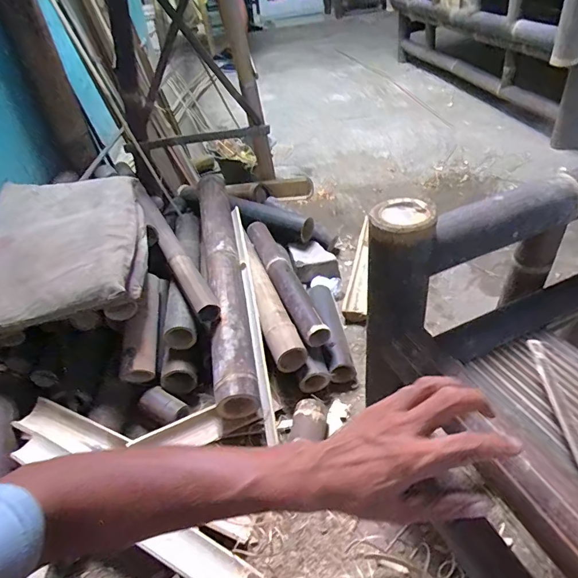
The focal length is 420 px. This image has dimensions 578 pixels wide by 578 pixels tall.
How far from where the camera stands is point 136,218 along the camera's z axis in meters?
0.93

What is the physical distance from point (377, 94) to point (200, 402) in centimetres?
212.8

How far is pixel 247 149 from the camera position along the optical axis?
160.2 centimetres

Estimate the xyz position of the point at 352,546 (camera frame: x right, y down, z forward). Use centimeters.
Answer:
(10.1, 40.8, 67.0)

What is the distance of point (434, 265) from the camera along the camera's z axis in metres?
0.50

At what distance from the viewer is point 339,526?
0.69 metres

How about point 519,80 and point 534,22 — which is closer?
point 534,22

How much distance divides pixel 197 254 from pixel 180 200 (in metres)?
0.29

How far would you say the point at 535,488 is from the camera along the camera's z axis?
0.39m

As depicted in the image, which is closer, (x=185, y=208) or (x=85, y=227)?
(x=85, y=227)

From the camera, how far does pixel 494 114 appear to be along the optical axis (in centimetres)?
193.0

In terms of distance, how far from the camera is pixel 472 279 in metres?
1.11

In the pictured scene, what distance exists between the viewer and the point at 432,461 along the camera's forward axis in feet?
1.06

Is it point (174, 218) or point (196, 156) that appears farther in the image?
point (196, 156)

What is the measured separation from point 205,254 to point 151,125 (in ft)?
1.66

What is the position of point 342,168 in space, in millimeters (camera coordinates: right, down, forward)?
(217, -494, 1729)

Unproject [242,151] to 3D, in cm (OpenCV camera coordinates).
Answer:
(-17.9, -52.5, 161.4)

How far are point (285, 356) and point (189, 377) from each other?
0.21 meters

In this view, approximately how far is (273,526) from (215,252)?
606mm

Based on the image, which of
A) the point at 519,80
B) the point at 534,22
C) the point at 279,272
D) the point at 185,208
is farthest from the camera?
the point at 519,80

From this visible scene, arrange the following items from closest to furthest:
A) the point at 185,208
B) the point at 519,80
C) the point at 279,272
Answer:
the point at 279,272 → the point at 185,208 → the point at 519,80

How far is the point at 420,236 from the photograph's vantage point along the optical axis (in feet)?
1.51

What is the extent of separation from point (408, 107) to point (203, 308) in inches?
71.72
